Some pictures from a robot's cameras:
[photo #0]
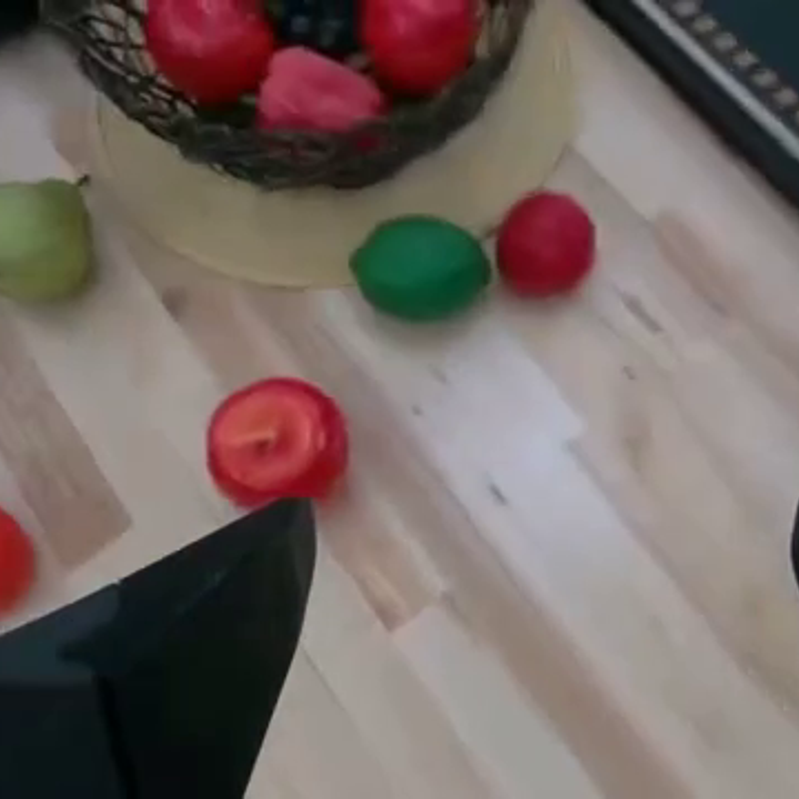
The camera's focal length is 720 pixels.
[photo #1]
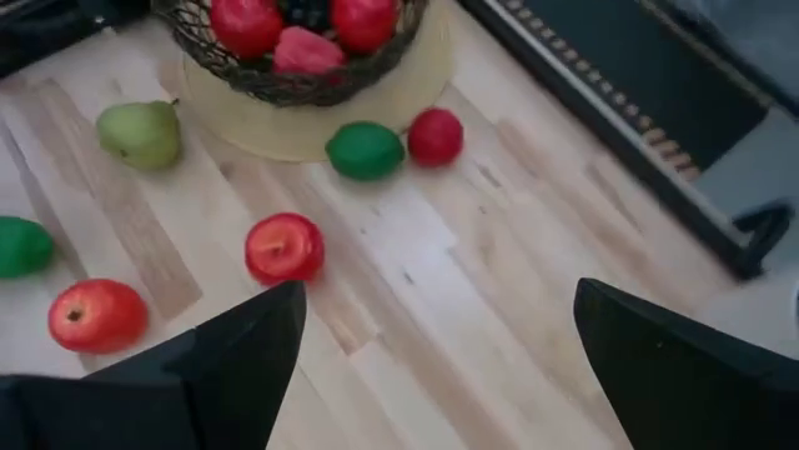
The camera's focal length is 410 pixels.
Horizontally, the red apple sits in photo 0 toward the left.
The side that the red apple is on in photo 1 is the left.
